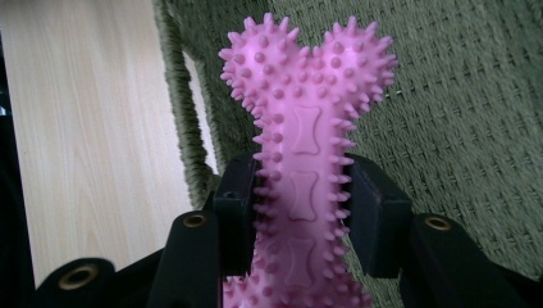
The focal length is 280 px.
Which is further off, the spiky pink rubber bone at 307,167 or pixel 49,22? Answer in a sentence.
Pixel 49,22 is the farther one.
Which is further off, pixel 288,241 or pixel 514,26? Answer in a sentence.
Pixel 514,26 is the farther one.
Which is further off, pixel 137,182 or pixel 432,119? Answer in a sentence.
Pixel 137,182 is the farther one.
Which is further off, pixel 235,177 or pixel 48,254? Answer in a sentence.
Pixel 48,254 is the farther one.
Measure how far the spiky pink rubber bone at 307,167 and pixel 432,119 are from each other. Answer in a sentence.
It comes to 0.188 meters.
